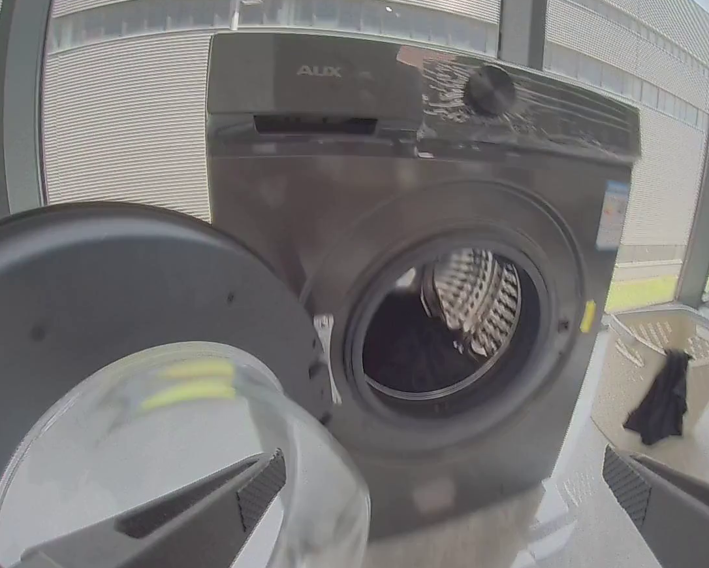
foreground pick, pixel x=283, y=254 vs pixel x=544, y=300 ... Pixel x=283, y=254
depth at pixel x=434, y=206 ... 38.2cm
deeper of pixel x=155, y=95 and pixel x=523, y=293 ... Pixel x=155, y=95
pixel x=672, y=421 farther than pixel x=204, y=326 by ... 29.1cm
